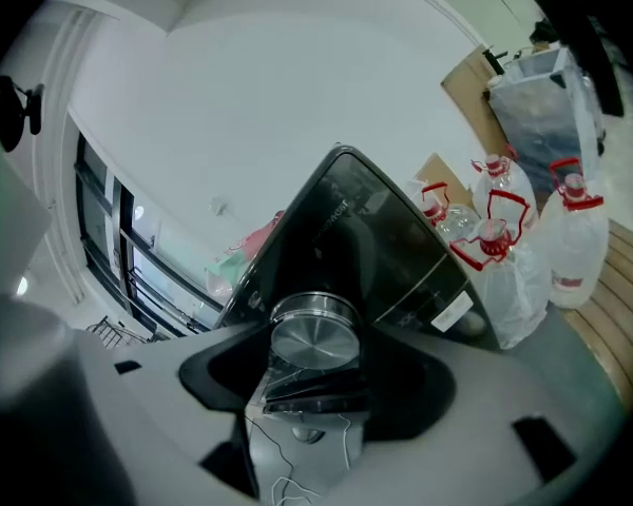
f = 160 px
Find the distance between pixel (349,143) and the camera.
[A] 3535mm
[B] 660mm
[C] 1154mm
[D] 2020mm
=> [B]
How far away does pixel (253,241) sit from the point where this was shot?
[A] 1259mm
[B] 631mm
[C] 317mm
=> [C]
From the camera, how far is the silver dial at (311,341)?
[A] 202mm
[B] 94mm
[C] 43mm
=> [B]
